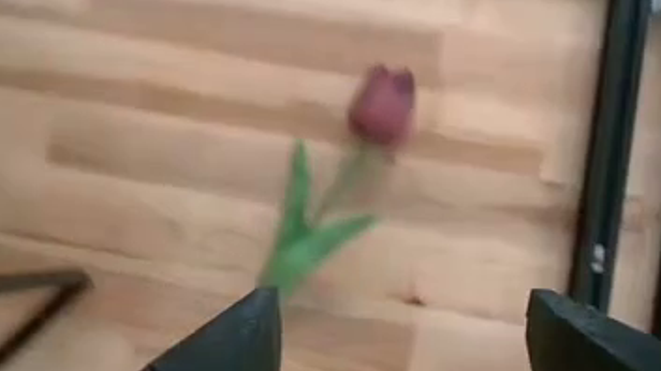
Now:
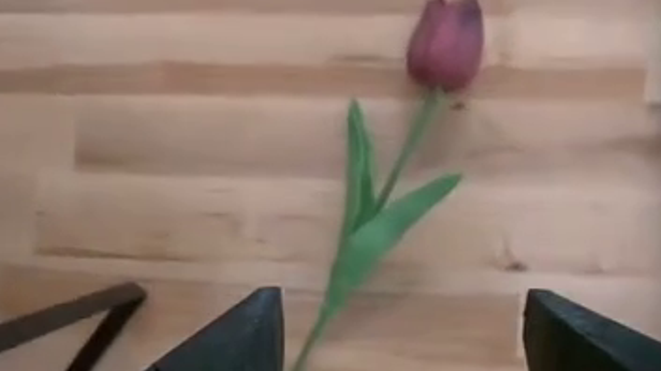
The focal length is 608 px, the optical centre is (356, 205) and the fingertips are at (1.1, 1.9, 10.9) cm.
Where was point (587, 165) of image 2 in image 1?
[486, 224]
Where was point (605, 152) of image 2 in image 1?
[503, 215]
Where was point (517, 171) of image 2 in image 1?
[427, 220]
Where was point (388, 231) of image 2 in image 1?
[312, 254]
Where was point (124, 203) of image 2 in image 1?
[85, 197]
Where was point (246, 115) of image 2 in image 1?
[205, 138]
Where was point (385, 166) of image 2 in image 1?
[317, 199]
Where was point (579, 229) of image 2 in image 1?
[473, 276]
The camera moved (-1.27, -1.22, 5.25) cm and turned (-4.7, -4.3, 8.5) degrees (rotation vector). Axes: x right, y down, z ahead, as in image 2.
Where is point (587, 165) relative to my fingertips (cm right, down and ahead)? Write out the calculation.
Same point in image 1: (486, 224)
Lens distortion: small
With the camera's turn undone = (486, 224) rotated by (4.7, 4.3, -8.5) degrees = (532, 151)
Shift in x = 532 - 587 = -55 px
Pixels from centre = 532 - 356 = 176 px
Depth = (focal length * move right - pixels from centre * move ahead) / shift = (608 * (-1.27) - 176 * 5.25) / (-55) = (-772.16 - 924) / (-55) = -1696.16 / (-55) = 30.8 cm
Right of the camera = (x - centre x) * depth / focal length = (587 - 356) * 30.8 / 608 = 11.7 cm
Down from the camera = (y - centre y) * depth / focal length = (165 - 205) * 30.8 / 608 = -2.0 cm
Offset = (right, down, depth) - fingertips = (11.7, -2.0, 30.8) - (1.1, 1.9, 10.9) = (10.6, -3.9, 19.9) cm
Between the fingers? no
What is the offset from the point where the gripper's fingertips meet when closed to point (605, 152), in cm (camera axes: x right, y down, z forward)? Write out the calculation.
Same point in image 1: (503, 215)
Lens distortion: small
With the camera's turn undone = (503, 215) rotated by (4.7, 4.3, -8.5) degrees = (549, 139)
Shift in x = 549 - 605 = -56 px
Pixels from centre = 549 - 356 = 193 px
Depth = (focal length * move right - pixels from centre * move ahead) / shift = (608 * (-1.27) - 193 * 5.25) / (-56) = (-772.16 - 1013.25) / (-56) = -1785.41 / (-56) = 31.9 cm
Right of the camera = (x - centre x) * depth / focal length = (605 - 356) * 31.9 / 608 = 13.1 cm
Down from the camera = (y - centre y) * depth / focal length = (152 - 205) * 31.9 / 608 = -2.8 cm
Offset = (right, down, depth) - fingertips = (13.1, -2.8, 31.9) - (1.1, 1.9, 10.9) = (12.0, -4.7, 21.0) cm
Between the fingers? no
